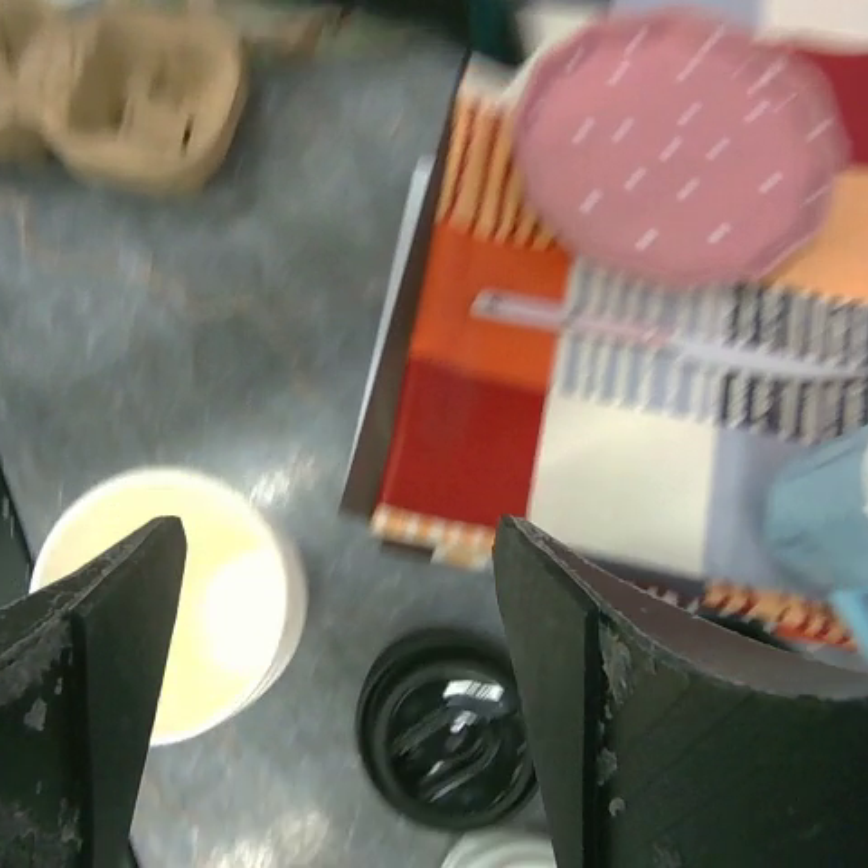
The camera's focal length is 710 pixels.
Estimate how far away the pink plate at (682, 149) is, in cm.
42.4
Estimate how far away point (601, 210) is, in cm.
43.3
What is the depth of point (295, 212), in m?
0.45
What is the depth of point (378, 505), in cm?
39.3
